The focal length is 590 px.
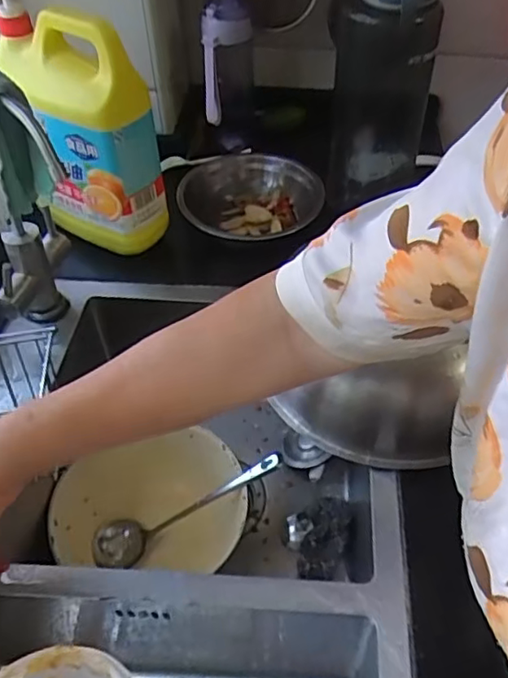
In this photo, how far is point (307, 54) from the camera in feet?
3.011

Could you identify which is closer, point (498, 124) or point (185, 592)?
point (498, 124)

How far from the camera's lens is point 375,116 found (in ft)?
2.610

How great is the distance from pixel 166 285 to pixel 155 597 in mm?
353

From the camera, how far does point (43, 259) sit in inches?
24.97

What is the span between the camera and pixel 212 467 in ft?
2.388

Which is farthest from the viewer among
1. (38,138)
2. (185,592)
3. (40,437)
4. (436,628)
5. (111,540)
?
(111,540)

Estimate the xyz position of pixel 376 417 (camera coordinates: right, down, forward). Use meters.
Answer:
(0.113, 0.071, 0.541)

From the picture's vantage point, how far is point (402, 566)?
19.50 inches

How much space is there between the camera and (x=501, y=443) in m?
0.312

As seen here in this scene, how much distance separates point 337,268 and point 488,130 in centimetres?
11.0

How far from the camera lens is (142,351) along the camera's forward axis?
0.391 metres

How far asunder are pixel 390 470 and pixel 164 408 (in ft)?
0.834

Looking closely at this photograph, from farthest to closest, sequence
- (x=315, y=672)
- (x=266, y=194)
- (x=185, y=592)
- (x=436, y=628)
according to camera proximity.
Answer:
(x=266, y=194)
(x=315, y=672)
(x=436, y=628)
(x=185, y=592)

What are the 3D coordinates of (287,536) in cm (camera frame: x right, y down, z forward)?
(4.0, 22.8, 70.0)

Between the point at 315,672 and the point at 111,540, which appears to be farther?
the point at 111,540

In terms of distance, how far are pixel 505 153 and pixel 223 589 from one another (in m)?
0.380

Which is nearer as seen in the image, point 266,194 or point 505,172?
point 505,172

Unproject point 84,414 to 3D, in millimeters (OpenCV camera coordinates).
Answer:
(-104, 46, 377)

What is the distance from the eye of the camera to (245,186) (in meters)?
0.793

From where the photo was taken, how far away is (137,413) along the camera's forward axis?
385 millimetres

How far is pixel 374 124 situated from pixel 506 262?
0.590m

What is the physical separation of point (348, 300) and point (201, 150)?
2.054ft
